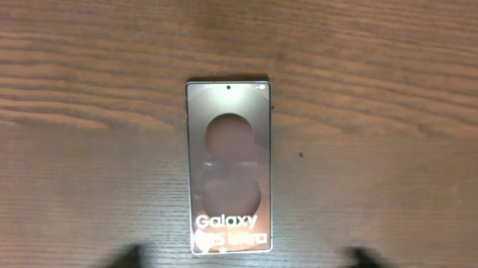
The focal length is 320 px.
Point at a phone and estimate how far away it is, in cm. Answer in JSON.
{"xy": [228, 105], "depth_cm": 29.3}
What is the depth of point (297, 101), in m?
0.310
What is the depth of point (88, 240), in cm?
30.4
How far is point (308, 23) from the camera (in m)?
0.302
